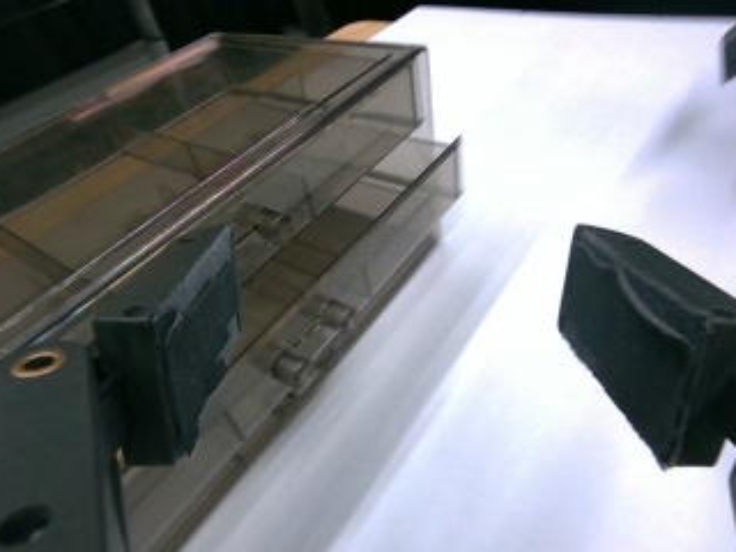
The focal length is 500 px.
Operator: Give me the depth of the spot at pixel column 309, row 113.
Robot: 172 mm from the camera.
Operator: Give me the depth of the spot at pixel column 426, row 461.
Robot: 186 mm from the camera.
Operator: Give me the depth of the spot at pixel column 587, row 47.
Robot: 428 mm from the camera.
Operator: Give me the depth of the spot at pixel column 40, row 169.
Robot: 220 mm from the camera.
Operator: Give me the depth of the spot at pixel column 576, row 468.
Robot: 176 mm from the camera.
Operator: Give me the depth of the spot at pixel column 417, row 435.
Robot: 194 mm from the camera.
